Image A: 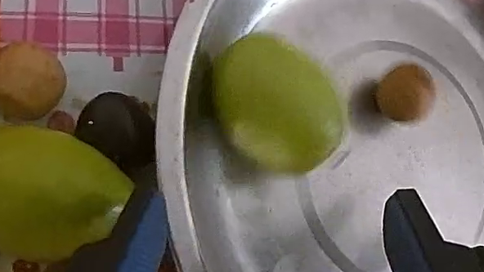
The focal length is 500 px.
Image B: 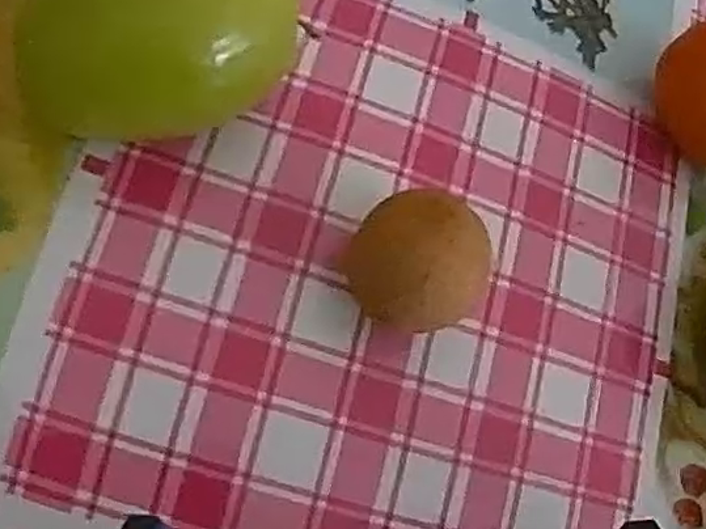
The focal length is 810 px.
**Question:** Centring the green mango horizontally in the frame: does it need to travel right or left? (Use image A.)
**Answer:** right

